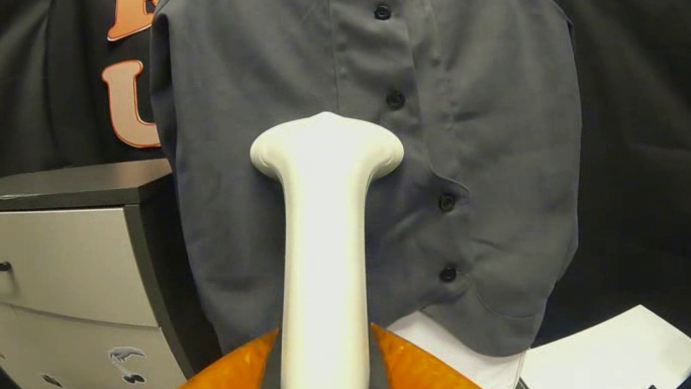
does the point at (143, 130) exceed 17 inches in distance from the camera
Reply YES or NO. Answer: YES
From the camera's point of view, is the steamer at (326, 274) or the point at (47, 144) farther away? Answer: The point at (47, 144) is the more distant one.
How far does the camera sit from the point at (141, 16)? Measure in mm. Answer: 714 millimeters or so.
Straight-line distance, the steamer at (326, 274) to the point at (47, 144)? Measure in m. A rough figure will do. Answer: It's about 1.14 meters.
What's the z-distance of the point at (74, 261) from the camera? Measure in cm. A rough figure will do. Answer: Somewhere near 25 centimeters.
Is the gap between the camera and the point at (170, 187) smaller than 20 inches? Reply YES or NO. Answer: YES
